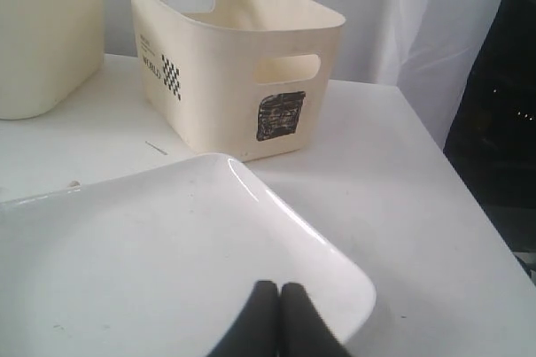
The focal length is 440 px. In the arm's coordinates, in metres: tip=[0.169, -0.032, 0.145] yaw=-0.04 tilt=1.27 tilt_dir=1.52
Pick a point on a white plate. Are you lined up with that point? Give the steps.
White plate: at (125, 275)
Going straight down, the gripper lands: below the image
Offset right in the image ≈ -0.105 m
Offset up in the image ≈ 0.154 m
Image right, in the arm's axes = (cos(yaw), sin(yaw)) = (cos(-0.04), sin(-0.04)) = (0.999, -0.040)
Image up, in the arm's axes = (-sin(yaw), cos(yaw)) = (0.040, 0.999)
Move = offset right × image right + offset up × image up = -0.105 × (0.999, -0.040) + 0.154 × (0.040, 0.999) = (-0.099, 0.158) m
Goal = tip + move = (0.169, -0.032) + (-0.099, 0.158) = (0.070, 0.126) m
Distance to move = √((-0.099)² + 0.158²) = 0.186 m
Lined up (within 0.02 m)? 0.186 ≥ 0.02, so no
